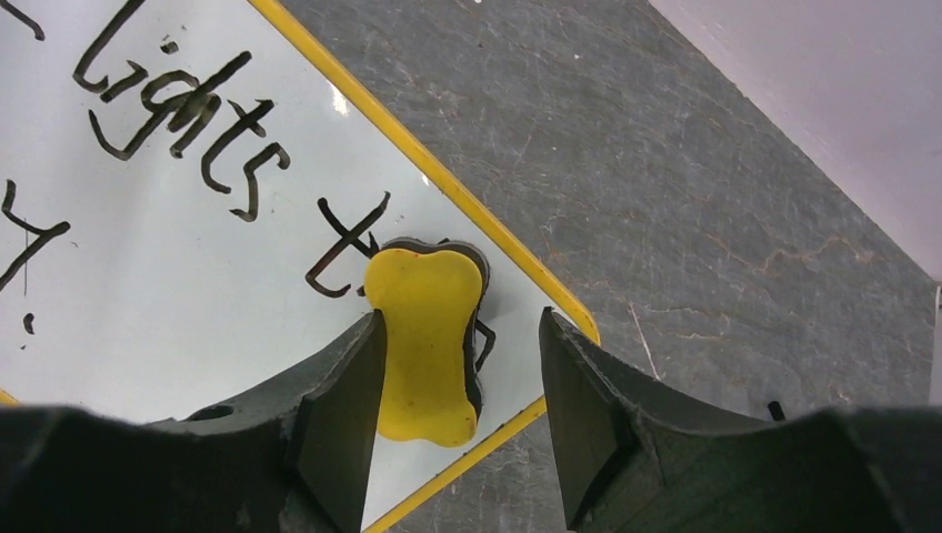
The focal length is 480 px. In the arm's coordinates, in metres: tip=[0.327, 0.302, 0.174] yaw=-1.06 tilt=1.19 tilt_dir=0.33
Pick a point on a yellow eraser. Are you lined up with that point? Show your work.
Yellow eraser: pixel (421, 333)
Where the gripper would land if lowered straight down: (463, 322)
Offset right in the image ≈ -0.011 m
Offset up in the image ≈ -0.003 m
Image right, in the arm's axes = (cos(yaw), sin(yaw)) = (cos(-1.06), sin(-1.06)) = (0.489, -0.872)
Image up, in the arm's axes = (-sin(yaw), cos(yaw)) = (0.872, 0.489)
Move = offset right × image right + offset up × image up = -0.011 × (0.489, -0.872) + (-0.003) × (0.872, 0.489) = (-0.008, 0.008) m
New position = tip + move = (0.327, 0.302) + (-0.008, 0.008) = (0.319, 0.310) m
Length of the move = √((-0.008)² + 0.008²) = 0.011 m
Lined up (within 0.02 m)? 0.011 < 0.02, so yes
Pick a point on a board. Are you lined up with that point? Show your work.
Board: pixel (168, 278)
Where the gripper would land if lowered straight down: (463, 322)
Offset right in the image ≈ -0.092 m
Offset up in the image ≈ 0.020 m
Image right, in the arm's axes = (cos(yaw), sin(yaw)) = (cos(-1.06), sin(-1.06)) = (0.489, -0.872)
Image up, in the arm's axes = (-sin(yaw), cos(yaw)) = (0.872, 0.489)
Move = offset right × image right + offset up × image up = -0.092 × (0.489, -0.872) + 0.020 × (0.872, 0.489) = (-0.028, 0.090) m
New position = tip + move = (0.327, 0.302) + (-0.028, 0.090) = (0.299, 0.392) m
Length of the move = √((-0.028)² + 0.090²) = 0.094 m
Lined up (within 0.02 m)? 0.094 ≥ 0.02, so no
